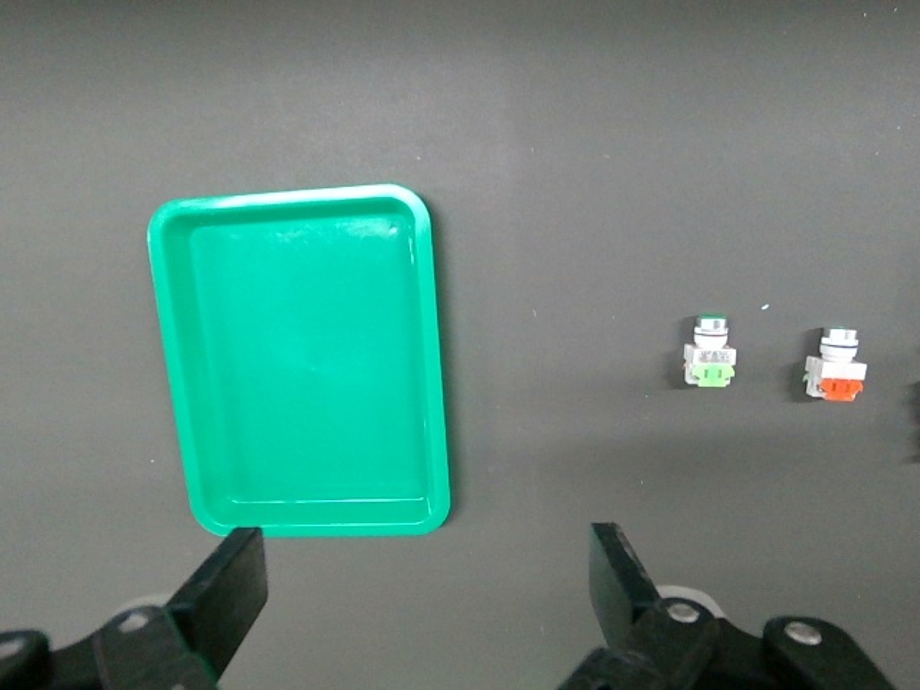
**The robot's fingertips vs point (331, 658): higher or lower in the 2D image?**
Higher.

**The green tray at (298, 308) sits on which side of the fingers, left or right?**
Left.

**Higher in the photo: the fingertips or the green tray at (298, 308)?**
The green tray at (298, 308).

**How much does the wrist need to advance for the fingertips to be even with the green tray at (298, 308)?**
Around 38.1 cm.

